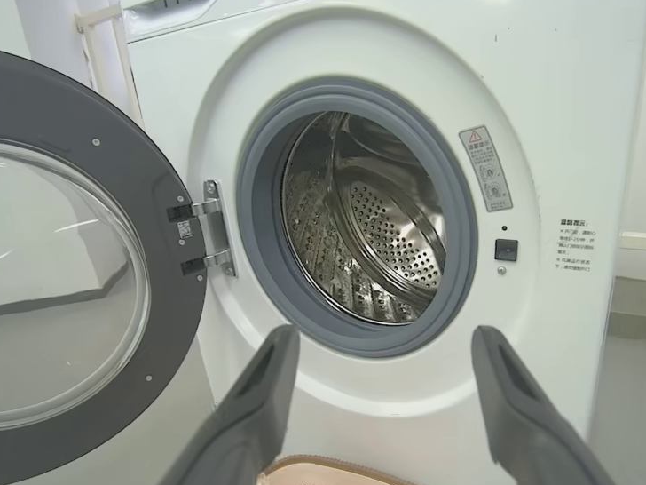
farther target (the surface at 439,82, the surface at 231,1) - the surface at 231,1
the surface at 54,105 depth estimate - 511 millimeters
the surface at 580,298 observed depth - 377 millimeters
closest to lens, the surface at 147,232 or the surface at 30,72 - the surface at 30,72
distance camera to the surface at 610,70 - 328 millimeters
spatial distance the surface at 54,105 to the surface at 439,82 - 402 millimeters
